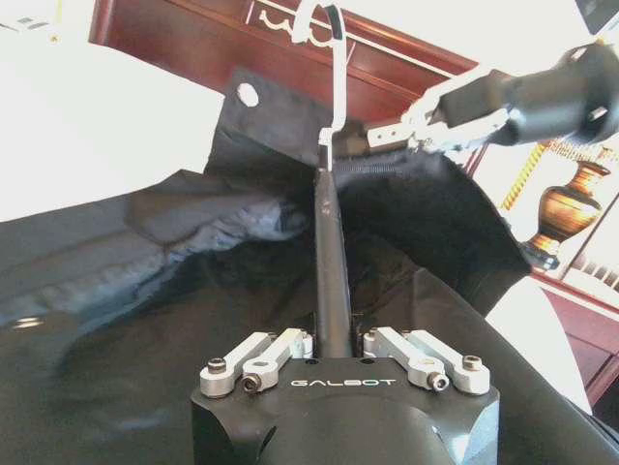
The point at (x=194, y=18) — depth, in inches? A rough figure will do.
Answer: Around 68 in.
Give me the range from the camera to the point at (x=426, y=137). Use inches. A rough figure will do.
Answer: The depth is 10 in.
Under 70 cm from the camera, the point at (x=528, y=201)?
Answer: No.
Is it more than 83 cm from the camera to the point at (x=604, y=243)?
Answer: Yes.
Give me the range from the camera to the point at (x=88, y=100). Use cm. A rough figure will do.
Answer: I'd estimate 82 cm.
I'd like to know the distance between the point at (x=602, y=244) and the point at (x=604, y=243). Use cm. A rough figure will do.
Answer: My estimate is 1 cm.
